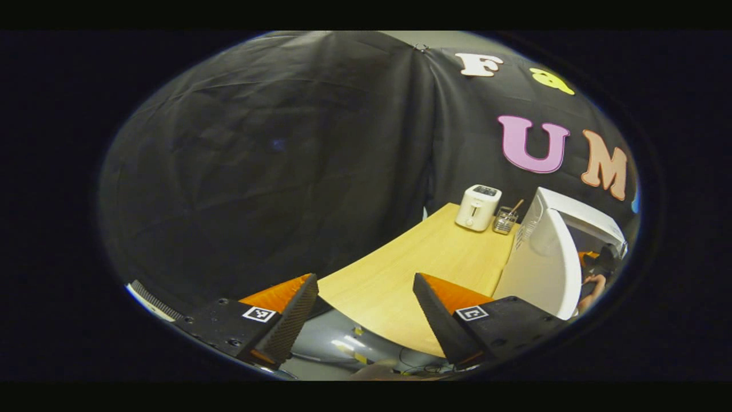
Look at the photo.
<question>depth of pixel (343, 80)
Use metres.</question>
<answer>0.462 m.</answer>
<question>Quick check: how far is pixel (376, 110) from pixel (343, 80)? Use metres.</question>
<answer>0.181 m.</answer>
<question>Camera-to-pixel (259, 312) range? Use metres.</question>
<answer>0.065 m.</answer>
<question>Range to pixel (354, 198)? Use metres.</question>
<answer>0.645 m.</answer>
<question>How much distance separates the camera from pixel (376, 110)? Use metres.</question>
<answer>0.582 m.</answer>
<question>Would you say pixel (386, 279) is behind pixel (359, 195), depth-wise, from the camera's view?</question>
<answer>No.</answer>
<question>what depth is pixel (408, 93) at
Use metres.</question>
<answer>0.628 m.</answer>
